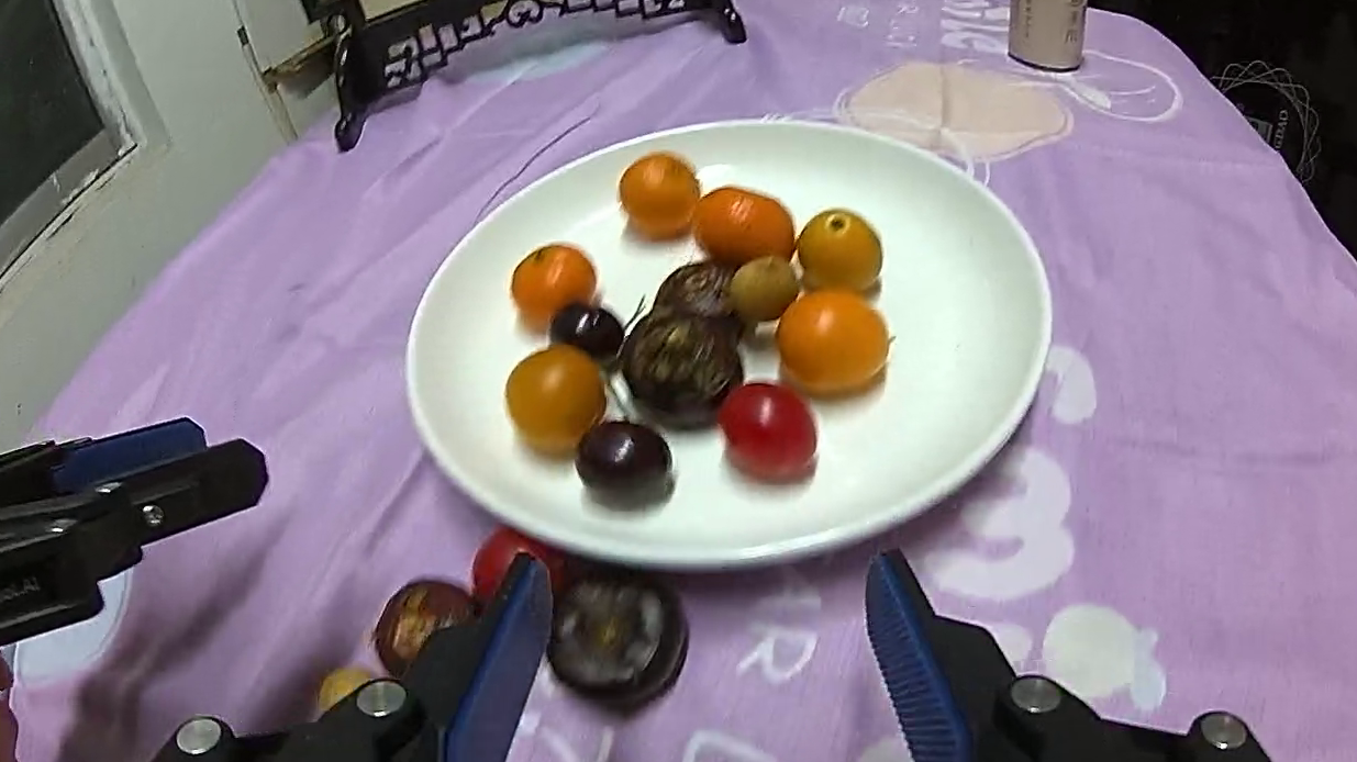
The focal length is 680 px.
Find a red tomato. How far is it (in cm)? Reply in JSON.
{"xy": [767, 423], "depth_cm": 20.9}
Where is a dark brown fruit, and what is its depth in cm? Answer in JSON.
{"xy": [425, 606], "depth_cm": 19.0}
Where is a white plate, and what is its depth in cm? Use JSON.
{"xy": [963, 283], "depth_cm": 26.9}
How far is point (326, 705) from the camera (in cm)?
17.0
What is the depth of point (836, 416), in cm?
23.9
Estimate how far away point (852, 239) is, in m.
0.255
